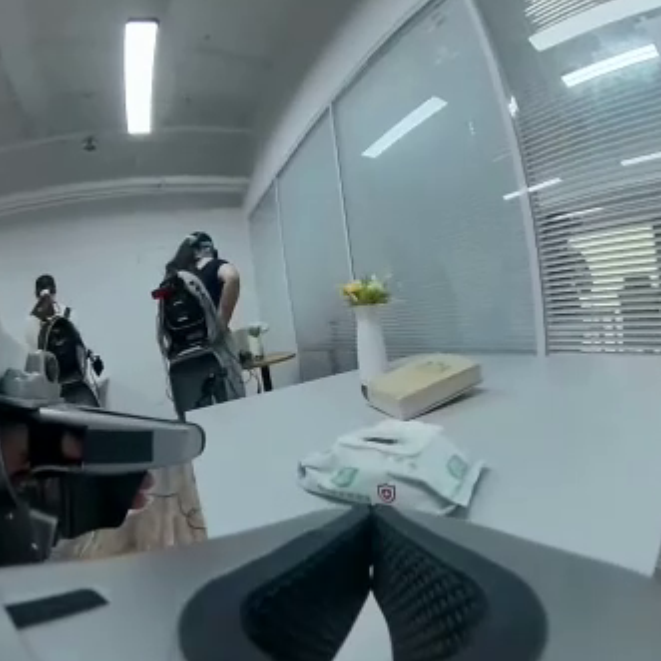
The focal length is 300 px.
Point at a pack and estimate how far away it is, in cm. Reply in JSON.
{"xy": [390, 468], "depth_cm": 28.1}
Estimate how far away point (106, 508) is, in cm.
14.5
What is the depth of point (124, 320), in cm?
293.7
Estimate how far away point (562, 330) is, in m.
0.889
